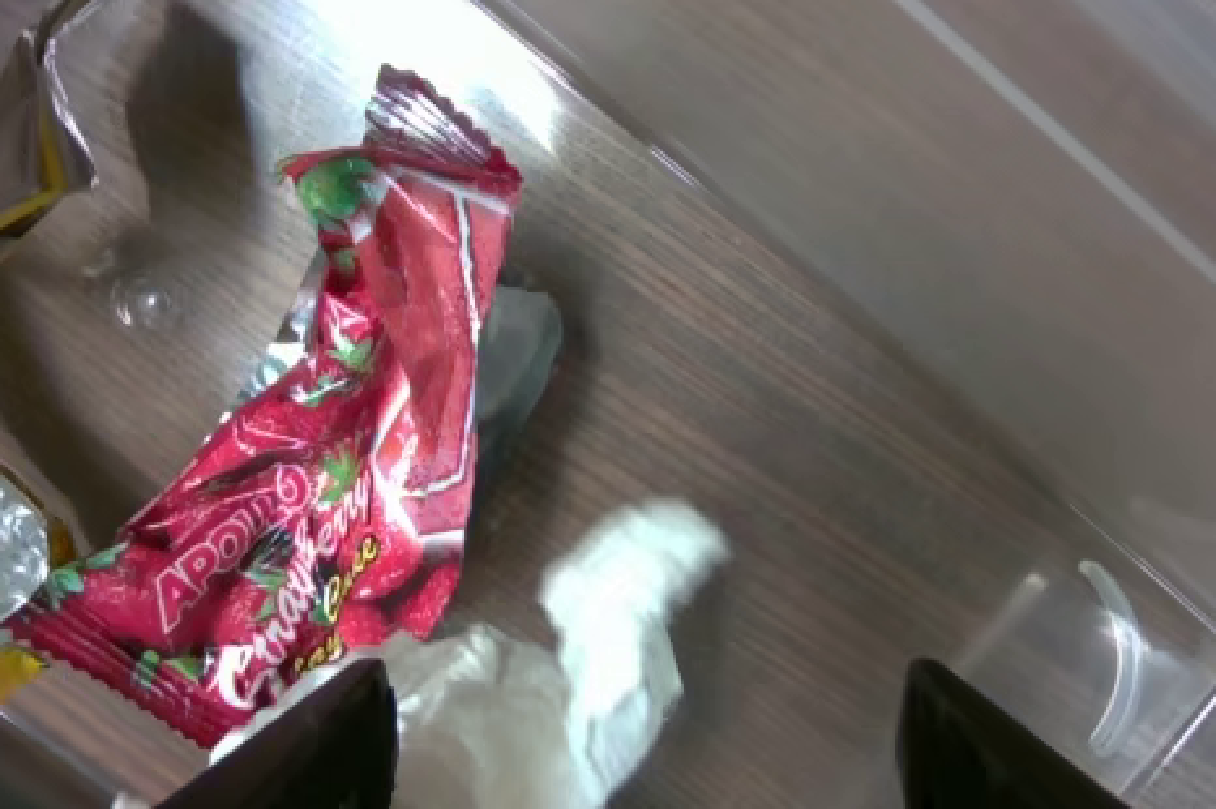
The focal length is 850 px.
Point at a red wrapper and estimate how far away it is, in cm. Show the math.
Location: (283, 559)
Opposite edges: (163, 720), (503, 154)
Size in pixels = √((503 - 163)² + (720 - 154)²) = 660 px
Physical size ≈ 10.5 cm
Depth = focal length × physical size / size in pixels = 850 × 10.5 / 660 = 13.5 cm
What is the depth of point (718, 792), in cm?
16.6
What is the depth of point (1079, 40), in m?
0.157
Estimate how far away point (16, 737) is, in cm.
16.3
